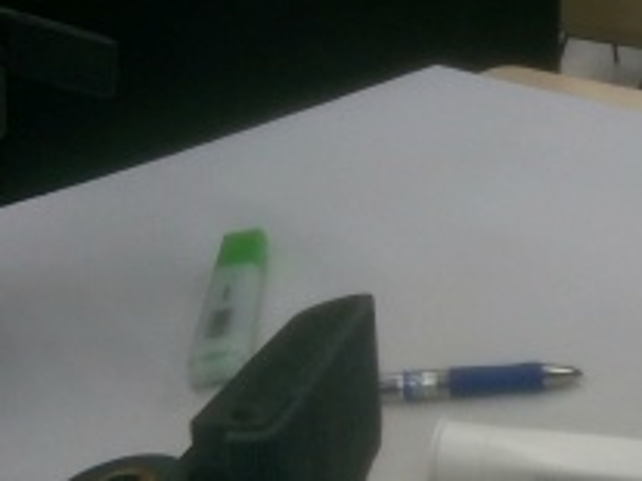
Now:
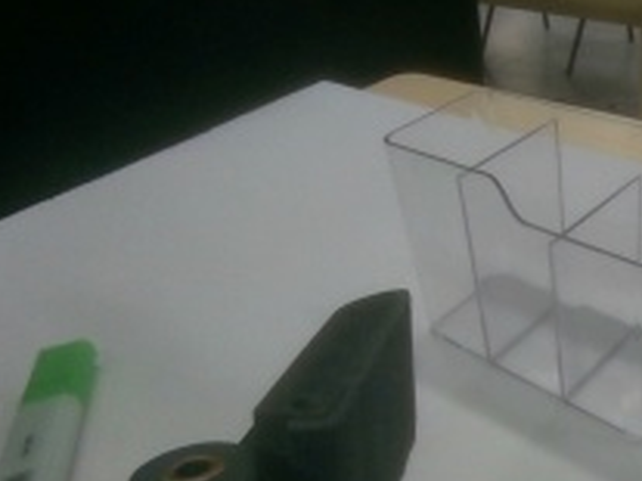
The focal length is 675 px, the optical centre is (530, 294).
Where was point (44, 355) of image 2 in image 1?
[228, 238]
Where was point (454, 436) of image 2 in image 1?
[573, 310]
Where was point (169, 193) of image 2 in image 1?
[309, 140]
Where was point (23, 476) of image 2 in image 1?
[226, 311]
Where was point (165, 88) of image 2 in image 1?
[281, 79]
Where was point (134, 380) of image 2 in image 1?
[298, 263]
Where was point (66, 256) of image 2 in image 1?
[228, 180]
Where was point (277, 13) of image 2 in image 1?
[382, 20]
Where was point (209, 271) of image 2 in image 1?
[351, 194]
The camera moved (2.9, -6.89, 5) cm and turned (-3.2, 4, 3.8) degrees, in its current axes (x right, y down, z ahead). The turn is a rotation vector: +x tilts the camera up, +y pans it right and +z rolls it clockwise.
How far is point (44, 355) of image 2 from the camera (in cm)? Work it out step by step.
Match in image 1: (228, 238)
Lens distortion: small
Corrected for the turn = (228, 238) rotated by (3.2, -4, -3.8) degrees = (163, 220)
Disparity in y = 220 − 355 = -135 px
Pixels from centre = 220 − 294 = -74 px
Depth = (focal length × move down − pixels from centre × move ahead) / disparity = (675 × (-6.89) − (-74) × 5) / (-135) = (-4650.75 − (-370)) / (-135) = -4280.75 / (-135) = 31.7 cm
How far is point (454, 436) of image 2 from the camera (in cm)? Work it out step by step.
Match in image 1: (573, 310)
Lens distortion: small
Corrected for the turn = (573, 310) rotated by (3.2, -4, -3.8) degrees = (526, 271)
Disparity in y = 271 − 436 = -165 px
Pixels from centre = 271 − 294 = -23 px
Depth = (focal length × move down − pixels from centre × move ahead) / disparity = (675 × (-6.89) − (-23) × 5) / (-165) = (-4650.75 − (-115)) / (-165) = -4535.75 / (-165) = 27.5 cm
